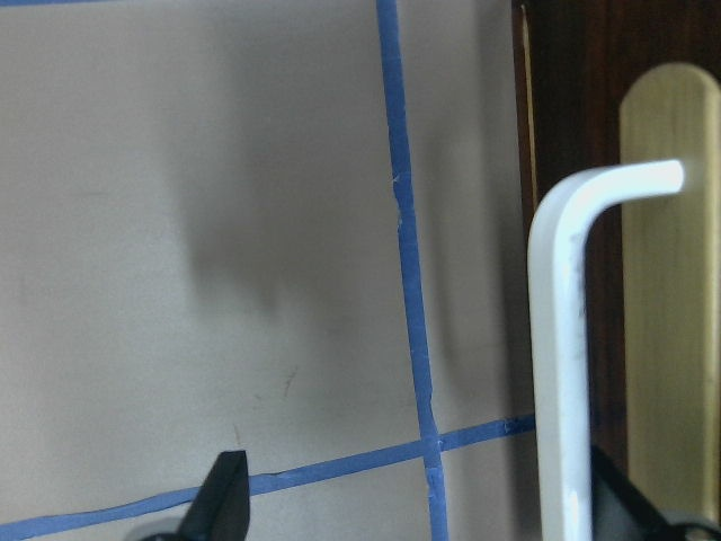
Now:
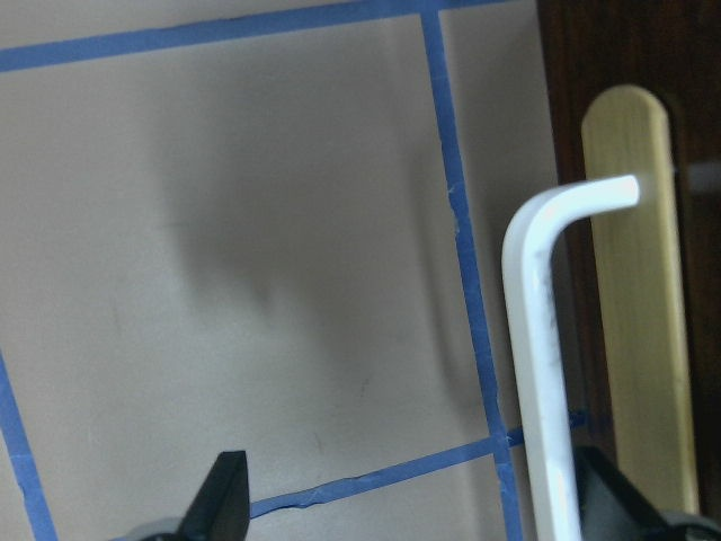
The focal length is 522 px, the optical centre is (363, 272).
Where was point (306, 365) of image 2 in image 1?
[229, 353]
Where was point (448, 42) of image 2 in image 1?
[403, 21]
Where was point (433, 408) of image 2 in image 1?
[362, 406]
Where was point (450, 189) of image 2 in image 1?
[394, 178]
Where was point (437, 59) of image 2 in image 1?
[390, 38]
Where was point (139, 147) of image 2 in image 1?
[57, 104]
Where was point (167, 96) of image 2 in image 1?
[91, 52]
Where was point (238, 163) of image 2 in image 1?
[166, 132]
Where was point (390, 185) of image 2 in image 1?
[331, 168]
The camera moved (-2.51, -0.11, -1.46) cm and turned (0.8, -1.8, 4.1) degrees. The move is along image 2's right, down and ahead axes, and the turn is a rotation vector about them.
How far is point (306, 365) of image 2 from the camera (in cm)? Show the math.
Same point in image 1: (229, 353)
Lens distortion: small
With the camera's turn undone = (229, 353) rotated by (-0.8, 1.8, -4.1) degrees = (252, 369)
Shift in x = 252 - 306 = -54 px
Pixels from centre = 252 - 363 = -111 px
Depth = (focal length * move right - pixels from centre * move ahead) / shift = (522 * (-2.51) - (-111) * (-1.46)) / (-54) = (-1310.22 - 162.06) / (-54) = -1472.28 / (-54) = 27.3 cm
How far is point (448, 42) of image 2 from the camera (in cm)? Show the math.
Same point in image 1: (403, 21)
Lens distortion: small
With the camera's turn undone = (403, 21) rotated by (-0.8, 1.8, -4.1) degrees = (401, 27)
Shift in x = 401 - 448 = -47 px
Pixels from centre = 401 - 363 = 38 px
Depth = (focal length * move right - pixels from centre * move ahead) / shift = (522 * (-2.51) - 38 * (-1.46)) / (-47) = (-1310.22 - (-55.48)) / (-47) = -1254.74 / (-47) = 26.7 cm
